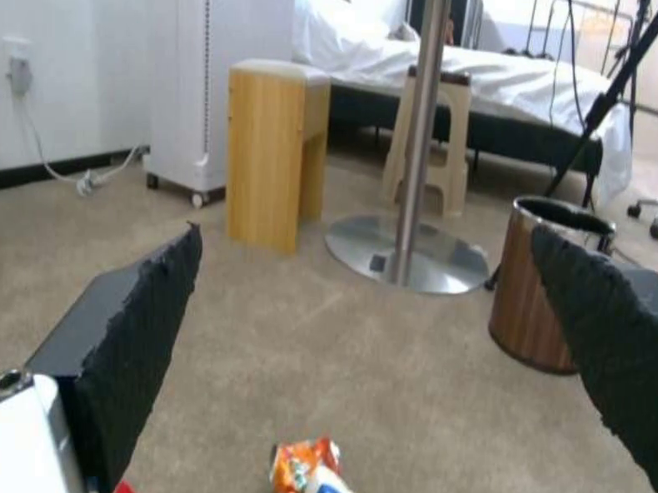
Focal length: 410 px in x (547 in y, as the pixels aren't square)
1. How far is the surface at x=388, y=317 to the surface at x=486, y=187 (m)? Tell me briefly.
Approximately 1.48 m.
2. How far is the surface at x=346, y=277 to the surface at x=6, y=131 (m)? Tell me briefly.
Approximately 1.26 m.
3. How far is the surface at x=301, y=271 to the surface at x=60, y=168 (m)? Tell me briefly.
Approximately 1.12 m.
